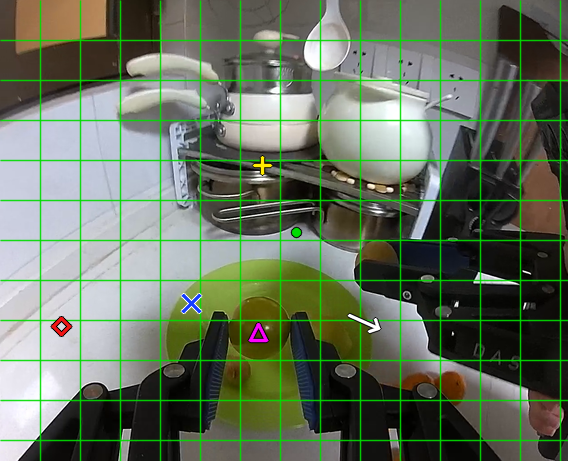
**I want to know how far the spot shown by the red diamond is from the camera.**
~246 mm

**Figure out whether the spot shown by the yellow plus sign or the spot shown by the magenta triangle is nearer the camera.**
The spot shown by the magenta triangle

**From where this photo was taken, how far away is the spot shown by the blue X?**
~292 mm

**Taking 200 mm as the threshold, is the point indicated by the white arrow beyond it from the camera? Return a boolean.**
True

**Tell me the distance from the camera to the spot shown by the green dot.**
~463 mm

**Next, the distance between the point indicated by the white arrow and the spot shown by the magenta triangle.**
~244 mm

